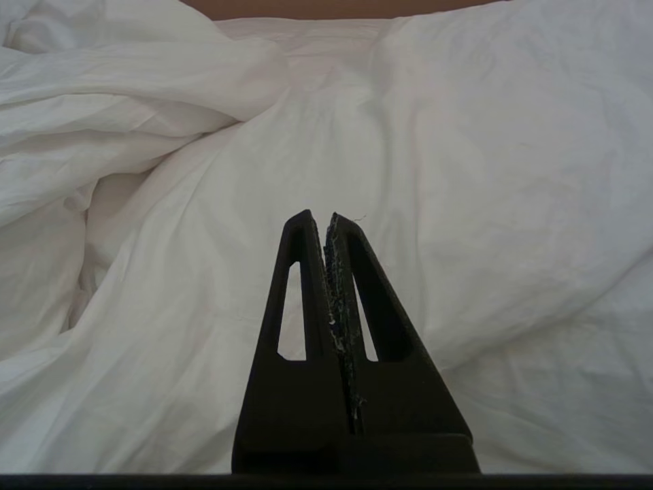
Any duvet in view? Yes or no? Yes.
